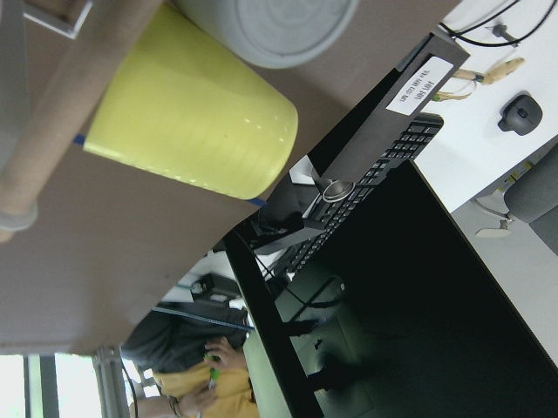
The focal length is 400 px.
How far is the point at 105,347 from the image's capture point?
63.4cm

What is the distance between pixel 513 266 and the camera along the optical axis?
6.724 feet

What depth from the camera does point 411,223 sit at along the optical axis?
1.546 ft

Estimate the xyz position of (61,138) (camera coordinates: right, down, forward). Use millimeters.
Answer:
(-69, -22, 128)

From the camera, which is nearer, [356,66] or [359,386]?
[356,66]

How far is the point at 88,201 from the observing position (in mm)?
393

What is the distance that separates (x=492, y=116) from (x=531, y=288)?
159.6 cm

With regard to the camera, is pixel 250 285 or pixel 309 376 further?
pixel 250 285

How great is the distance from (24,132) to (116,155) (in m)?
0.046

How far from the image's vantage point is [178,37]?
0.160 m

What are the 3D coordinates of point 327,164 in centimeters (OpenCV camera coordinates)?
(6.6, -6.1, 56.3)

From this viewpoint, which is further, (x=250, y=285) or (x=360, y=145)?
(x=250, y=285)

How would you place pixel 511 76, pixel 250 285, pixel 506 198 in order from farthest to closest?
pixel 506 198 > pixel 511 76 > pixel 250 285

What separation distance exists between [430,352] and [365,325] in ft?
0.315

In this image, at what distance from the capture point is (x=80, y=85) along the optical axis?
0.117m

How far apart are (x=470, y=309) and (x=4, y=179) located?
0.404 metres

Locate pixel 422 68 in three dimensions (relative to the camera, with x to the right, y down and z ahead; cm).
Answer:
(16.8, -16.5, 47.5)

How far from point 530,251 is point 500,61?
1715 mm

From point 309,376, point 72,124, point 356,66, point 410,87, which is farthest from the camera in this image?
point 309,376

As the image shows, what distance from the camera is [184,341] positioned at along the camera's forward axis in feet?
4.825

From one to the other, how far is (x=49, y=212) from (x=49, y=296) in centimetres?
16.0

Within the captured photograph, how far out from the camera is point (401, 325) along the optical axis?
464 mm

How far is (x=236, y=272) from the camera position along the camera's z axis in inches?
23.87
